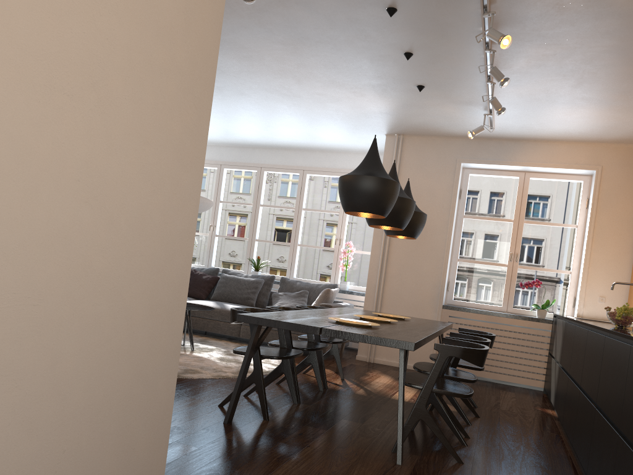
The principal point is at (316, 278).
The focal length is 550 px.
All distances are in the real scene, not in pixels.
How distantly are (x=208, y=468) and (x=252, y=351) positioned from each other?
95 cm

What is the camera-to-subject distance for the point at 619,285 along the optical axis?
584 centimetres

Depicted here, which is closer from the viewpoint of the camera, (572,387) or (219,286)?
(572,387)

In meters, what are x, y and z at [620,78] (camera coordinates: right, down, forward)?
(2.36, -1.55, 4.25)

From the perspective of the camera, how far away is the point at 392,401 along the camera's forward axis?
4.62 meters

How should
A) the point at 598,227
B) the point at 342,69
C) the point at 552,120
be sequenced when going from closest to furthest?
the point at 342,69, the point at 552,120, the point at 598,227

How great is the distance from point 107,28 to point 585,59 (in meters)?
3.82

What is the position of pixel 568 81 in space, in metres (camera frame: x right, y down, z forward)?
(2.04, -1.59, 4.43)

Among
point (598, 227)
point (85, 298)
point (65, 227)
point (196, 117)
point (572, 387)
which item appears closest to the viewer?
point (65, 227)

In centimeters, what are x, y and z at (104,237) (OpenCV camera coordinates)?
(-51, -10, 132)

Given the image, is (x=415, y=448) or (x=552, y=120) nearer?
(x=415, y=448)

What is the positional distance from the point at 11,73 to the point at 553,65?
413 centimetres

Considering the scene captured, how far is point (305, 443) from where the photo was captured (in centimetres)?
317

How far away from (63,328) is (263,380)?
241 centimetres

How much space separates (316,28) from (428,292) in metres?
3.42

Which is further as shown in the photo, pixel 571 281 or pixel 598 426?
pixel 571 281

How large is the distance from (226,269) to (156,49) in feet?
21.1

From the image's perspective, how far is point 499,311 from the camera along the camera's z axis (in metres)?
6.45

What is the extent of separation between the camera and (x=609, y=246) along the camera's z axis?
5882 millimetres

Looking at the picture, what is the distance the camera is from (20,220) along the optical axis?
109cm

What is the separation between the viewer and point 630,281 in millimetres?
5794

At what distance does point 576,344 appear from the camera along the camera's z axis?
4.05 meters

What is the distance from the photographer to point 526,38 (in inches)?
149
